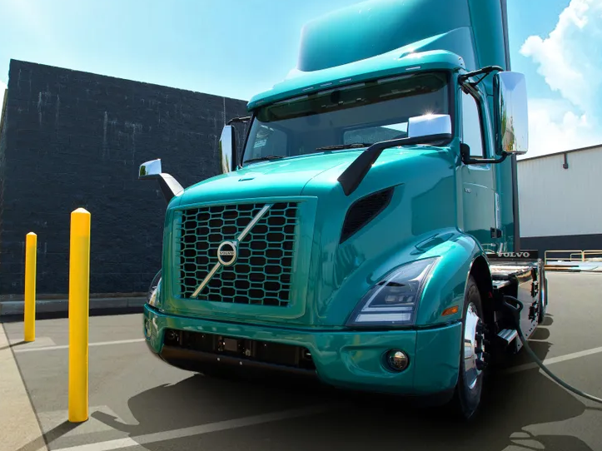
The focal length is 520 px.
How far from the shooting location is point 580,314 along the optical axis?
9.43 metres

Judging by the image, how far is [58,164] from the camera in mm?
10882

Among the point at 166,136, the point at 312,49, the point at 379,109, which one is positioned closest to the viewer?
the point at 379,109

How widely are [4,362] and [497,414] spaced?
15.7ft

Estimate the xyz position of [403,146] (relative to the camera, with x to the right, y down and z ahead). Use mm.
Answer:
(732, -582, 3929)

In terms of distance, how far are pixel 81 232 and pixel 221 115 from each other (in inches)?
408

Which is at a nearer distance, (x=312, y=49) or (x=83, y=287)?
(x=83, y=287)

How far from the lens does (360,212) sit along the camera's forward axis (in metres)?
3.26

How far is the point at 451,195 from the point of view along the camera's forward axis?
4056 millimetres

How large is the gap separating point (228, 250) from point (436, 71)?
2253 millimetres

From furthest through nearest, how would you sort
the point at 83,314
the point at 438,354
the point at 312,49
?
the point at 312,49 > the point at 83,314 > the point at 438,354

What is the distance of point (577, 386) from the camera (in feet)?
16.1

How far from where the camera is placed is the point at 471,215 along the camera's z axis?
15.0 ft

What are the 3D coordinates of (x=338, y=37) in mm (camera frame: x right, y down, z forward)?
(369, -1955, 5478)

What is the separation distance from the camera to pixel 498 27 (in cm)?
597

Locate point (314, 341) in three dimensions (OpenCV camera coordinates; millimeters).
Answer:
(68, 664, 2995)

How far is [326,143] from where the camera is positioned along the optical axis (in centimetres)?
448

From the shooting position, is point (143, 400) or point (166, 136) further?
point (166, 136)

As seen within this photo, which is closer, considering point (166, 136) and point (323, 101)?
point (323, 101)

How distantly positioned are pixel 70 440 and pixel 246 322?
1.35 m

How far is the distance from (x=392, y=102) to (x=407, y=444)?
256cm

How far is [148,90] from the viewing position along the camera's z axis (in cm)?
1225

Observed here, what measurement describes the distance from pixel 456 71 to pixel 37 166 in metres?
9.36
